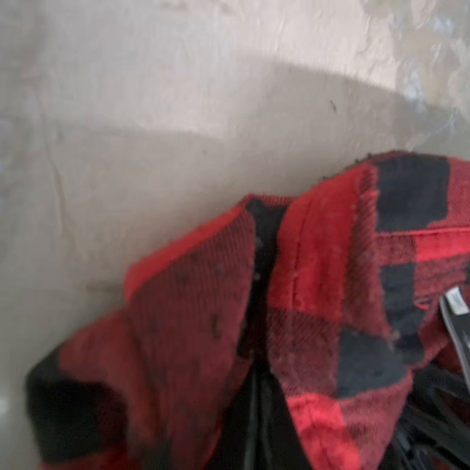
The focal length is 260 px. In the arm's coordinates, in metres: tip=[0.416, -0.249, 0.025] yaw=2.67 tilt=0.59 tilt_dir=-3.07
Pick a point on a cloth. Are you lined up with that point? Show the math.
Cloth: pixel (306, 284)
Where the gripper would land: (243, 361)
Offset right in the image ≈ 0.005 m
Offset up in the image ≈ 0.039 m
Image right, in the arm's axes = (cos(yaw), sin(yaw)) = (cos(2.67), sin(2.67)) = (-0.891, 0.454)
Image up, in the arm's axes = (-sin(yaw), cos(yaw)) = (-0.454, -0.891)
Move = offset right × image right + offset up × image up = 0.005 × (-0.891, 0.454) + 0.039 × (-0.454, -0.891) = (-0.022, -0.032) m
Target = tip + move = (0.416, -0.249) + (-0.022, -0.032) = (0.394, -0.281) m
Length of the move = √((-0.022)² + (-0.032)²) = 0.039 m
Lined up (within 0.02 m)? 0.039 ≥ 0.02, so no
